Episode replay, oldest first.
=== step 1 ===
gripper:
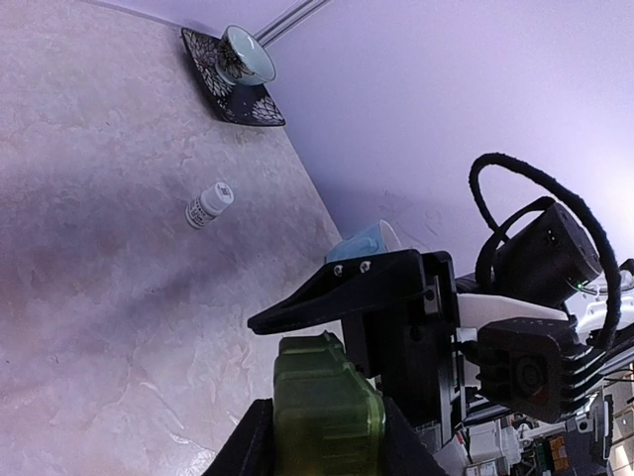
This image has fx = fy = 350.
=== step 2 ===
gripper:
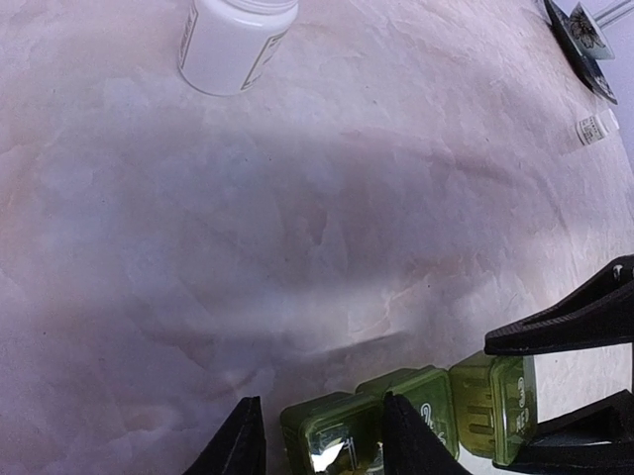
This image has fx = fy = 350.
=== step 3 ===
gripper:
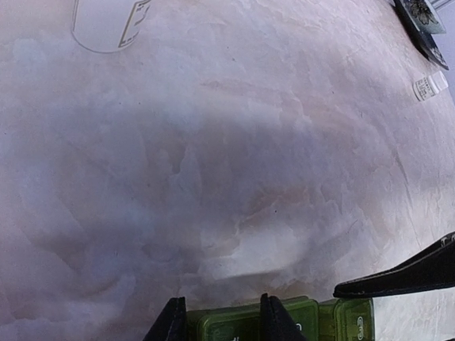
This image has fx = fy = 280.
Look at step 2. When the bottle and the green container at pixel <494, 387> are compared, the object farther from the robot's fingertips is the bottle.
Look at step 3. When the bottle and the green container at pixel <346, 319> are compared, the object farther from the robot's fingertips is the bottle.
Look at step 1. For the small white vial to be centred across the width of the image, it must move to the right.
